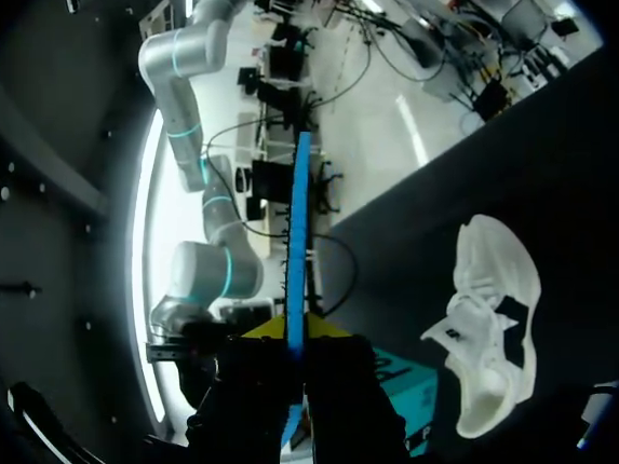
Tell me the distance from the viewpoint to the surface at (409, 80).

123.4 centimeters

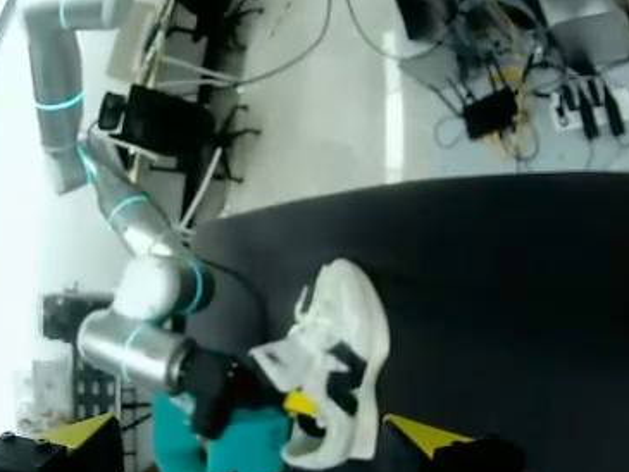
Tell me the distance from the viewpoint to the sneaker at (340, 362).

44.8 centimeters

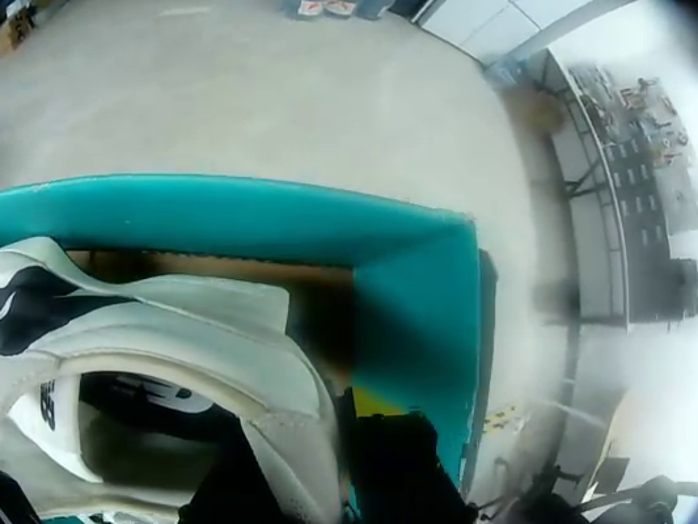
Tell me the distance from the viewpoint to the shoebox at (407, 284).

17.9 centimeters

